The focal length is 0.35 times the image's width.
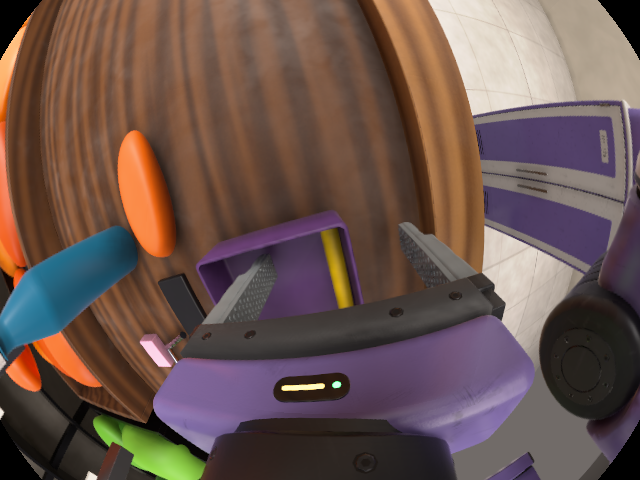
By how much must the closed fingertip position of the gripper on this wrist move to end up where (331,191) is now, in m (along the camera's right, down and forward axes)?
(-0.003, -0.053, 0.007)

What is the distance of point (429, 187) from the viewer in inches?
6.61

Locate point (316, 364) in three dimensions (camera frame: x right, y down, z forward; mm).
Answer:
(-1, 33, 52)

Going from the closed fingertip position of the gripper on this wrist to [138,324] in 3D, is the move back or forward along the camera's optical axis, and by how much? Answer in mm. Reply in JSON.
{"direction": "forward", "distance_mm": 40}

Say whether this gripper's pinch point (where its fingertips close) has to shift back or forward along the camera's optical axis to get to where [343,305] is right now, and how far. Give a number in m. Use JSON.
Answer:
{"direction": "forward", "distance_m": 0.023}

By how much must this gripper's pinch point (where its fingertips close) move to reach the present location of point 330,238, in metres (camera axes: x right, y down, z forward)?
(-0.004, -0.011, -0.001)

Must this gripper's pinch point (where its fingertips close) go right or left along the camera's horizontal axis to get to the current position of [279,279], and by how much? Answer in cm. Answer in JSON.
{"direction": "left", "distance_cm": 5.2}

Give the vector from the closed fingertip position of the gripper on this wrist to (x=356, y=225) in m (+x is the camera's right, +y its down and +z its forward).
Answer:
(0.021, -0.023, 0.018)

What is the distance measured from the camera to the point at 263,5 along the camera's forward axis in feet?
0.406

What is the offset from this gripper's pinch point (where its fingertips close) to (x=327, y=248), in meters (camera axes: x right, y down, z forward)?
(-0.006, -0.003, 0.004)

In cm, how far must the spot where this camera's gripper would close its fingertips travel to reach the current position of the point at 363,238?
3.8

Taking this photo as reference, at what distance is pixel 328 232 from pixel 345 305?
76 mm

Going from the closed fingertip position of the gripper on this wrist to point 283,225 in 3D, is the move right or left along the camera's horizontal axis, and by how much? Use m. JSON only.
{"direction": "left", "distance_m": 0.044}

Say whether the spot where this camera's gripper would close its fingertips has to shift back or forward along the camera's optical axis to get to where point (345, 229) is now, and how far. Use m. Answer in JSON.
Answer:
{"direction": "back", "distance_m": 0.034}

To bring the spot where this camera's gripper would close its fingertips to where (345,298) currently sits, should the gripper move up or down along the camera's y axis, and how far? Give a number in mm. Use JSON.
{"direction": "down", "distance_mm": 46}

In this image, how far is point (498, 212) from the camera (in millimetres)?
697

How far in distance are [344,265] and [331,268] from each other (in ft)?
0.040

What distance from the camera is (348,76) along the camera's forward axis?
0.159m

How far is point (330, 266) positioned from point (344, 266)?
13mm

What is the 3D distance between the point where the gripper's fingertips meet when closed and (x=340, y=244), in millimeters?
10
